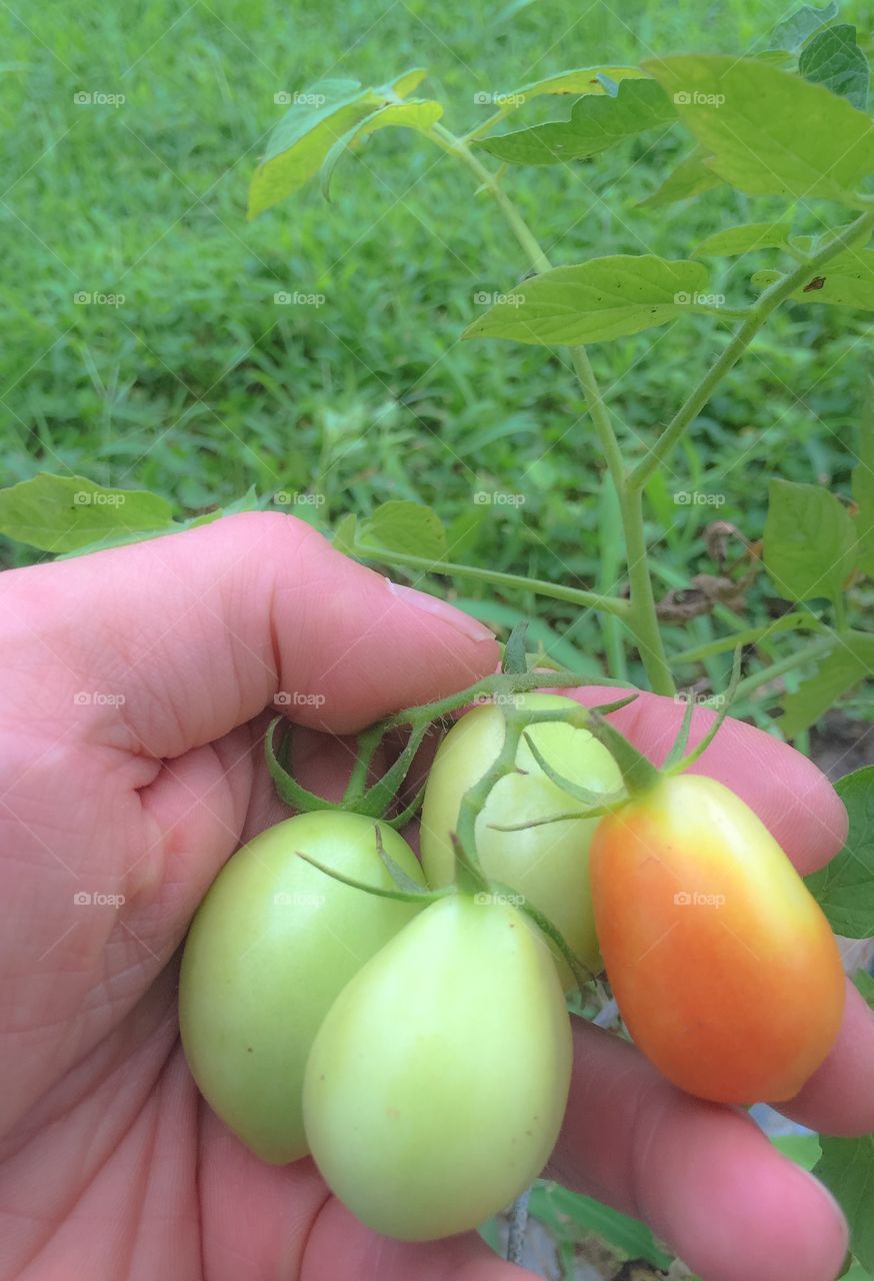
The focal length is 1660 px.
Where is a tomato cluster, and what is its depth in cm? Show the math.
Position in the image: (481, 982)
Edge pixels: (184, 1048), (809, 895)
Size in pixels = √((809 - 184)² + (1048 - 895)²) = 643 px
Real size ≈ 9.6 cm
Distance = focal length · real size / size in pixels = 1660 · 9.6 / 643 = 24.8 cm
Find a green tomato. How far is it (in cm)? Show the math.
Position in the image: (282, 968)
Edge pixels: (225, 1124), (338, 814)
Size in pixels = √((338 - 225)² + (1124 - 814)²) = 330 px
Real size ≈ 5.4 cm
Distance = focal length · real size / size in pixels = 1660 · 5.4 / 330 = 27.2 cm
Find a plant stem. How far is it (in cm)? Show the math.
Position in the image: (603, 432)
Edge pixels: (438, 124), (672, 694)
Size in pixels = √((672 - 438)² + (694 - 124)²) = 616 px
Real size ≈ 11.7 cm
Distance = focal length · real size / size in pixels = 1660 · 11.7 / 616 = 31.5 cm
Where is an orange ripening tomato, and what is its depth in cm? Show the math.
Position in the image: (713, 943)
Edge pixels: (646, 792), (779, 1099)
Size in pixels = √((779 - 646)² + (1099 - 792)²) = 335 px
Real size ≈ 5.0 cm
Distance = focal length · real size / size in pixels = 1660 · 5.0 / 335 = 24.8 cm
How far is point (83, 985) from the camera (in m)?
0.285
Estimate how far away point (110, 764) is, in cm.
28.9
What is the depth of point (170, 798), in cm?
29.9
